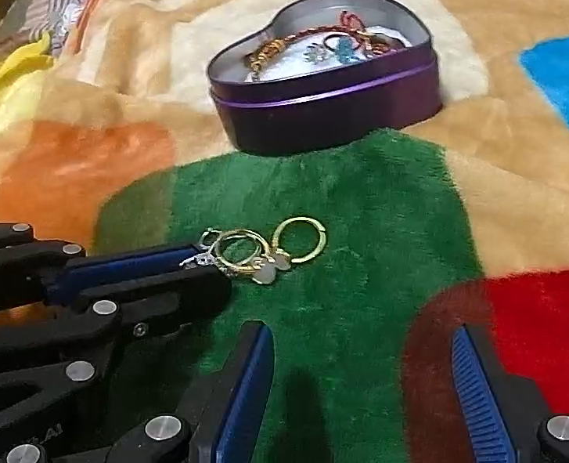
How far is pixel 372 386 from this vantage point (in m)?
0.132

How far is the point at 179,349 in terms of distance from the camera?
0.525ft

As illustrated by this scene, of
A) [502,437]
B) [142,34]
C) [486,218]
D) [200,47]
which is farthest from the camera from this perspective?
[142,34]

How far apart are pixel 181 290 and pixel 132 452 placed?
0.082 m

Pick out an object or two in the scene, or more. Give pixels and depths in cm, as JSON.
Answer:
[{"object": "purple heart-shaped tin", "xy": [327, 110], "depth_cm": 18.6}]

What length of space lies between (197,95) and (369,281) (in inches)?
6.35

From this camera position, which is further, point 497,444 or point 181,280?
point 181,280

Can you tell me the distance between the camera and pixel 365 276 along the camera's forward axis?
0.506 feet

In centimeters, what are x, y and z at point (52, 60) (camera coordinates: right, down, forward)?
(-33.8, -23.5, 60.4)

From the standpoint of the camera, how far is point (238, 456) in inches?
3.16

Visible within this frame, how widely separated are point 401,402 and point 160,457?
0.077 meters

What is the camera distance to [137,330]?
13.6cm

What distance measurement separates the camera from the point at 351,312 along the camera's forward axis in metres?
0.149

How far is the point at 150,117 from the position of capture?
250 millimetres

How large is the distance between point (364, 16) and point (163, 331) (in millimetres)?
175

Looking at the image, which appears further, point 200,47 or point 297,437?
point 200,47

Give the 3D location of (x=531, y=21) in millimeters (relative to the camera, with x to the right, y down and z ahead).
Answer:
(127, -111, 213)

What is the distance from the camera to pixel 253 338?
110 millimetres
